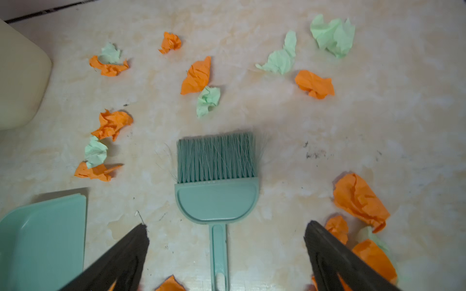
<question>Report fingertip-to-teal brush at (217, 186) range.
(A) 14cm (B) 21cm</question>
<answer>(A)</answer>
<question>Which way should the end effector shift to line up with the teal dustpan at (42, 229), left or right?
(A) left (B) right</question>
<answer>(A)</answer>
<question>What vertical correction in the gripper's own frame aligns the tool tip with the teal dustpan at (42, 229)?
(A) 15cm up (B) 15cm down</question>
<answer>(B)</answer>
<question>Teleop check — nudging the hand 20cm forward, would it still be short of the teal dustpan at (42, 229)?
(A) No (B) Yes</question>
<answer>(A)</answer>
